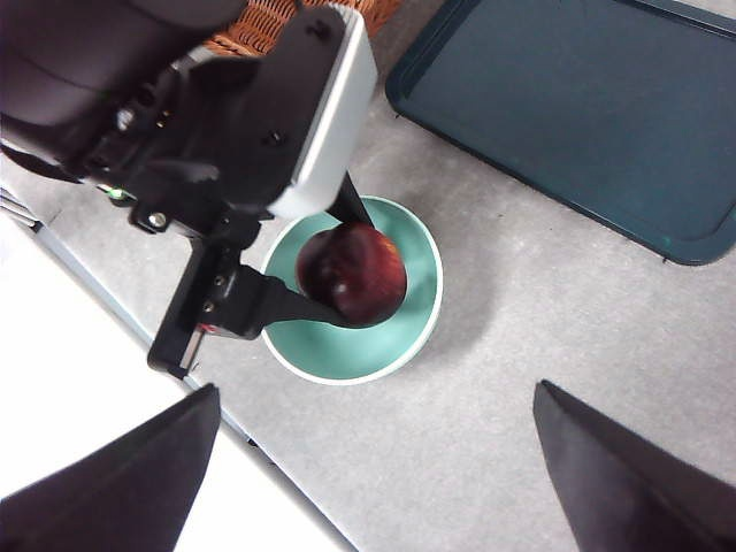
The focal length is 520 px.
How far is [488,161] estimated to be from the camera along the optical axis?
366mm

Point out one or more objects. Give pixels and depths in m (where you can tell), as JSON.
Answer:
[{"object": "dark tray", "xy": [575, 104], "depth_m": 0.361}, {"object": "dark maroon plum", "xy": [353, 275], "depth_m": 0.256}, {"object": "teal bowl", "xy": [408, 334]}]

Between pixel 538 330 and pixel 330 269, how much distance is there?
0.146 m

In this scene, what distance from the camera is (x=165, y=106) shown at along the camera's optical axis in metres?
0.161

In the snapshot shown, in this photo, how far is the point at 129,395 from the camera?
39.6 cm

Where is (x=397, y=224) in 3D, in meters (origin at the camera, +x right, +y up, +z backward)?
(0.012, 0.031, -0.320)

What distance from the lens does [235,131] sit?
0.160 m

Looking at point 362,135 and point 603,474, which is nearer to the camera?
point 603,474

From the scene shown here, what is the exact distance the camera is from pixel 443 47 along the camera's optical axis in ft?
1.334

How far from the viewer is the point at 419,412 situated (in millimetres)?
331

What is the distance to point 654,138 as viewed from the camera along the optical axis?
337 millimetres

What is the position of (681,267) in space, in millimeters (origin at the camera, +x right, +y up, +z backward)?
(182, 4, -312)

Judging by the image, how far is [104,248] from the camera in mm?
447

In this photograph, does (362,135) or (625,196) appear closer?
(625,196)

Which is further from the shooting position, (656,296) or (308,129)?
(656,296)

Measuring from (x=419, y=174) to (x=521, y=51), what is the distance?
0.390 feet

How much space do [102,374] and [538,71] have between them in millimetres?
402

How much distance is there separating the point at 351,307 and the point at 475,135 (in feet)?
0.606
